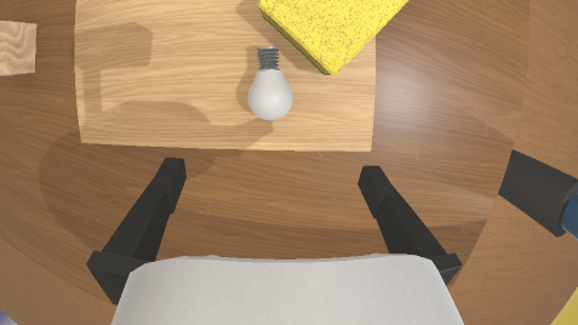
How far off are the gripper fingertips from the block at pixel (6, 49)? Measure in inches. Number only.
12.0

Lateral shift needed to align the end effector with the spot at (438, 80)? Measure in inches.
right by 5.8

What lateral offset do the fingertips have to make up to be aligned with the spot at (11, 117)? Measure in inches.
left by 13.6

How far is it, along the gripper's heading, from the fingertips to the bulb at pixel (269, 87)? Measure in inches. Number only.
3.1

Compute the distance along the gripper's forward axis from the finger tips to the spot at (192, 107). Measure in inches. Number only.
4.4

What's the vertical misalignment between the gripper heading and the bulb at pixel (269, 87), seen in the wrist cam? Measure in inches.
up by 0.6

